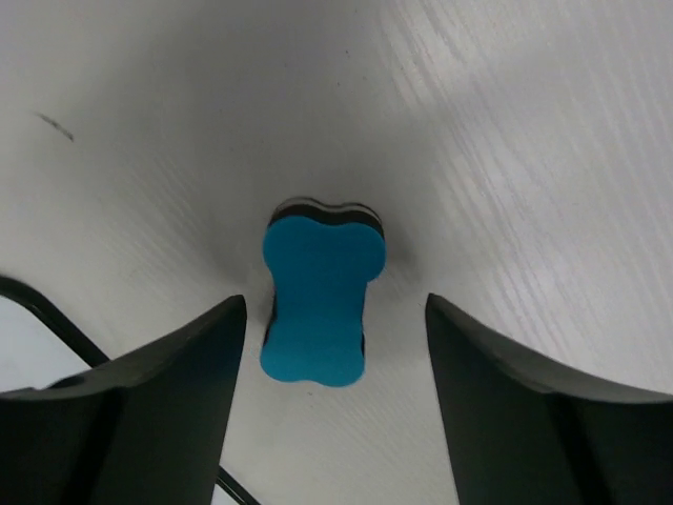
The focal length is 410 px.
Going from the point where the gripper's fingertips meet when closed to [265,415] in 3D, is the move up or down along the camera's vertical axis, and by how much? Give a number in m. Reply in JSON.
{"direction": "down", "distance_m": 0.058}

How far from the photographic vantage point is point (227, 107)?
0.424ft

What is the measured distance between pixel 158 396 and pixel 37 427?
28 mm

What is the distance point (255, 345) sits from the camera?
177 millimetres

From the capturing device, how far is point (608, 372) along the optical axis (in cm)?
17.8

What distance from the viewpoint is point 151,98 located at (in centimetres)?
12.9

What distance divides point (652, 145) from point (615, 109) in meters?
0.019

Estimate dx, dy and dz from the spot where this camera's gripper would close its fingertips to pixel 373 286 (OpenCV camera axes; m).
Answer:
(0.015, -0.006, 0.010)

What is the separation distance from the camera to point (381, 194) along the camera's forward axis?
5.57 inches

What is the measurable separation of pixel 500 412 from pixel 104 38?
0.475 feet

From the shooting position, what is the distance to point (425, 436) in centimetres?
20.2

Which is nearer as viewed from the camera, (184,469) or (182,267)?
(184,469)

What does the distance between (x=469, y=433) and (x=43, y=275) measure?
0.542ft

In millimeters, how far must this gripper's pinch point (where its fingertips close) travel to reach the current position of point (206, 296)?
53

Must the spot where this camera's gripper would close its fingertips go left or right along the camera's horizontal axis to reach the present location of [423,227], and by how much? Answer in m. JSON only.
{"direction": "right", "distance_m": 0.032}

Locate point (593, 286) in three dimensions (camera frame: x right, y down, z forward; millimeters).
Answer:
(98, 11, 156)

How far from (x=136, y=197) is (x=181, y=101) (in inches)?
1.53

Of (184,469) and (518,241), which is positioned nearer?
(184,469)

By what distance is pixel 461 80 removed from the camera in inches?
4.87

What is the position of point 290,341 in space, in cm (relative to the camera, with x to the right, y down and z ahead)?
(-1.8, 3.1, 15.4)

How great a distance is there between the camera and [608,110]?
0.414 ft

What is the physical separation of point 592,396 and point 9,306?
204 millimetres

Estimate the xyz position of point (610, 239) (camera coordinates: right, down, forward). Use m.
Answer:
(0.098, -0.007, 0.147)

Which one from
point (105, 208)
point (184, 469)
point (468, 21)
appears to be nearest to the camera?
point (184, 469)

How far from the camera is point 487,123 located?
5.09 inches

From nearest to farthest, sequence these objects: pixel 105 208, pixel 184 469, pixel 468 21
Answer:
pixel 184 469 → pixel 468 21 → pixel 105 208

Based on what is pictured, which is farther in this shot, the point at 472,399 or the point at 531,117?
the point at 531,117
